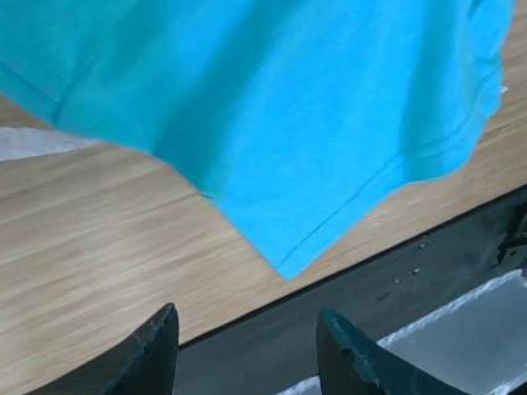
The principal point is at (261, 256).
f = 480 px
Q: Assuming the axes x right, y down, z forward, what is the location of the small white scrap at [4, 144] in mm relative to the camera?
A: (-80, -35, 149)
